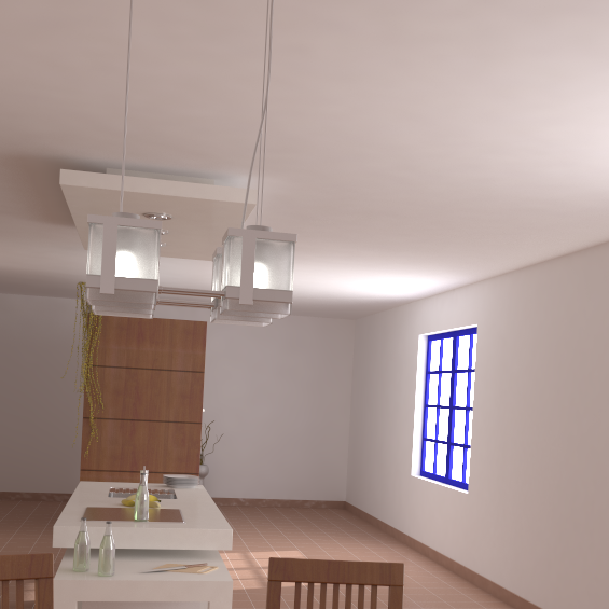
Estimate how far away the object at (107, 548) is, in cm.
408.5
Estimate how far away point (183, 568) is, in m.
4.32
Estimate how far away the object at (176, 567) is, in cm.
428.8
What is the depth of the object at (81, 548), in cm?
415.5
